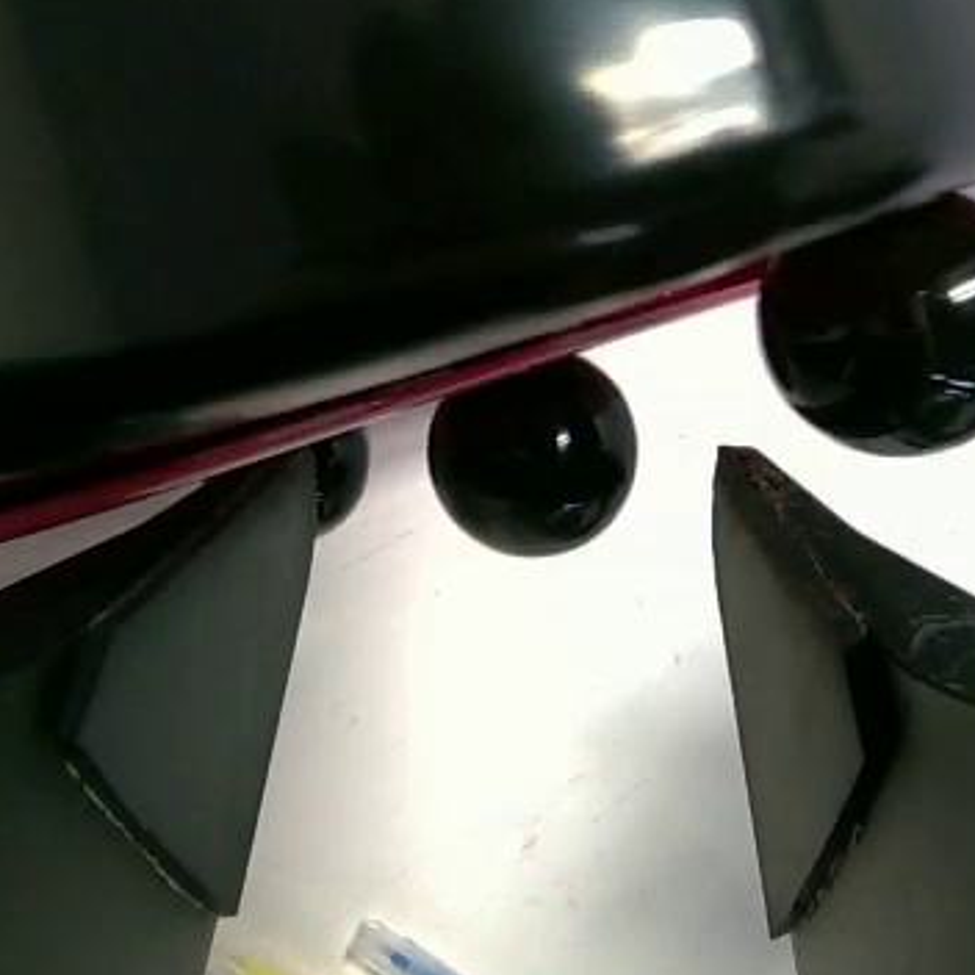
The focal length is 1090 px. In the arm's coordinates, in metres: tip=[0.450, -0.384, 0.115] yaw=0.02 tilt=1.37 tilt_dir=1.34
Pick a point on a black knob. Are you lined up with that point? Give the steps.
Black knob: pixel (896, 322)
Spot straight below the gripper: (507, 468)
Error right in the image ≈ -0.005 m (measured parallel to the ground, though from here the point appears right of the landing spot)
Error up in the image ≈ 0.005 m
Image right, in the arm's axes = (cos(yaw), sin(yaw)) = (cos(0.02), sin(0.02)) = (1.000, 0.020)
Image up, in the arm's axes = (-sin(yaw), cos(yaw)) = (-0.020, 1.000)
Move = error right · image right + error up · image up = -0.005 · (1.000, 0.020) + 0.005 · (-0.020, 1.000) = (-0.005, 0.005) m
Goal = tip + move = (0.450, -0.384) + (-0.005, 0.005) = (0.445, -0.379) m
Distance to move = √((-0.005)² + 0.005²) = 0.007 m
Lined up (within 0.02 m)? 0.007 < 0.02, so yes
